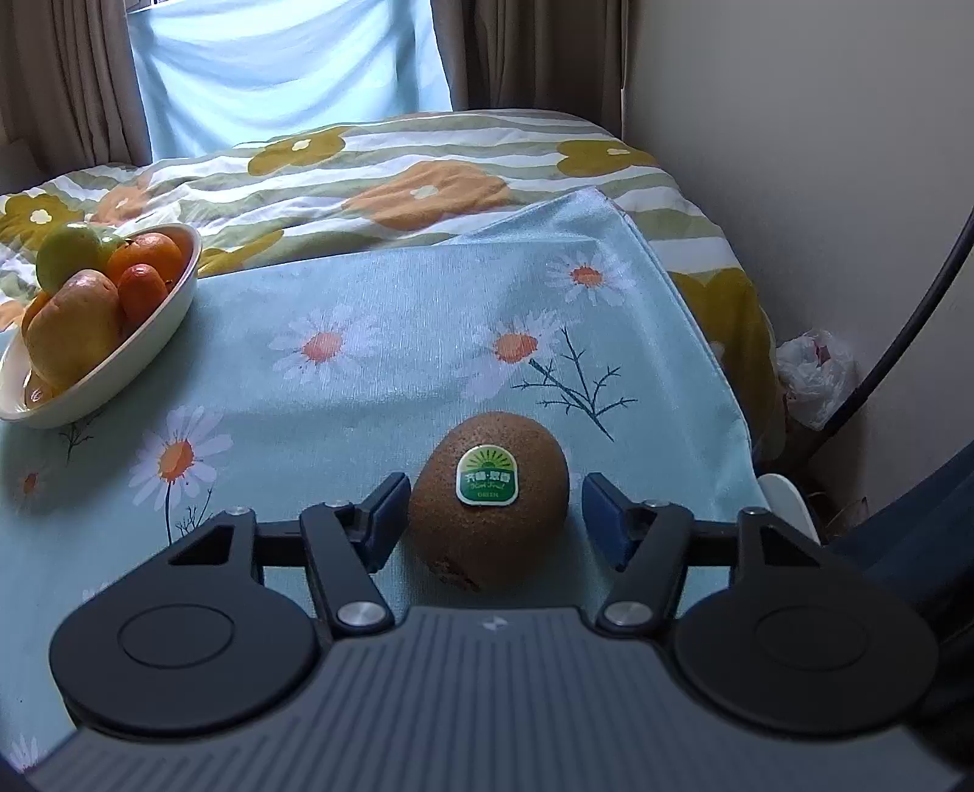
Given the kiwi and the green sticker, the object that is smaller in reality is the green sticker.
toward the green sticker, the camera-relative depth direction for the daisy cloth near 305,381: closer
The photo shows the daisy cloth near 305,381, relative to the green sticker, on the left.
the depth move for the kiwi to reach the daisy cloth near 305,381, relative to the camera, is farther
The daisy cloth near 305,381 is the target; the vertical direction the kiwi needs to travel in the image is up.
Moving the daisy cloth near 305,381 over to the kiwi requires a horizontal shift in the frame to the right.
